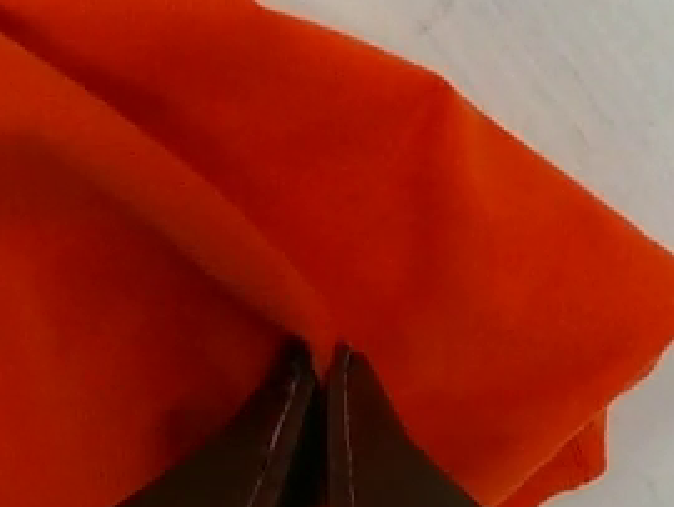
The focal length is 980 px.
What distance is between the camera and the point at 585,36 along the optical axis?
0.570 ft

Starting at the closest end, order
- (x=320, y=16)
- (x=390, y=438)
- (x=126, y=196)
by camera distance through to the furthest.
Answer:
(x=390, y=438)
(x=126, y=196)
(x=320, y=16)

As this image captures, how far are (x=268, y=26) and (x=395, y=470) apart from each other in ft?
0.243

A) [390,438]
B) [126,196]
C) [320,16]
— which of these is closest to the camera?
[390,438]

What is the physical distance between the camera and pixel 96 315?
0.144m

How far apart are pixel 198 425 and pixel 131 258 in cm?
2.7

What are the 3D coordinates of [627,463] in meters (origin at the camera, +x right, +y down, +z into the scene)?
(0.054, 0.039, 0.178)

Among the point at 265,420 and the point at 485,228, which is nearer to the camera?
the point at 265,420

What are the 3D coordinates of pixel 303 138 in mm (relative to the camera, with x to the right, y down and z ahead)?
(-5, -18, 151)

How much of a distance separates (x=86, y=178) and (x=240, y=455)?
55 millimetres

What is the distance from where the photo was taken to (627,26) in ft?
0.575

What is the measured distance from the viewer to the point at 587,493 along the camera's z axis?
176 millimetres

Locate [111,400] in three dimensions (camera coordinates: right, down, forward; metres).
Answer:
(-0.033, 0.022, 0.145)

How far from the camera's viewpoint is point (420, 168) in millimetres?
151

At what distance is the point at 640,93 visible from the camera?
0.176m

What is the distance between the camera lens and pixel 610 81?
0.574 feet

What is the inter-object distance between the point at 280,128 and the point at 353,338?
0.112 ft

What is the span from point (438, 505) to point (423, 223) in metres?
0.070

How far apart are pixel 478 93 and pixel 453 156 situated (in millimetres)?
26

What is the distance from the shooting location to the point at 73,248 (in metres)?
0.142

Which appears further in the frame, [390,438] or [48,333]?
[48,333]

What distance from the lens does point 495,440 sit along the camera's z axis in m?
0.144
